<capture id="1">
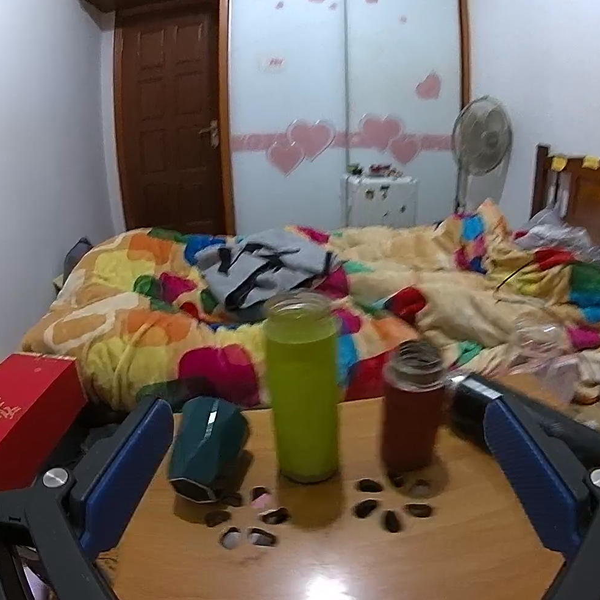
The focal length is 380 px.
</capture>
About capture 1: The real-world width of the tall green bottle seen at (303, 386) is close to 6 centimetres.
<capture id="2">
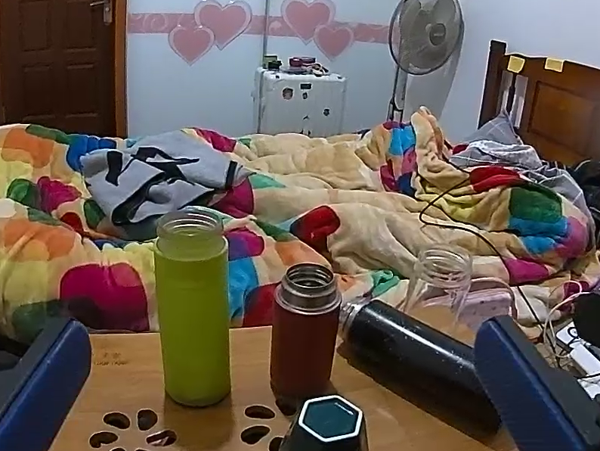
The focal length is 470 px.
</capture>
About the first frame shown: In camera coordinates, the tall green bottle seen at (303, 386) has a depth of 29 centimetres.
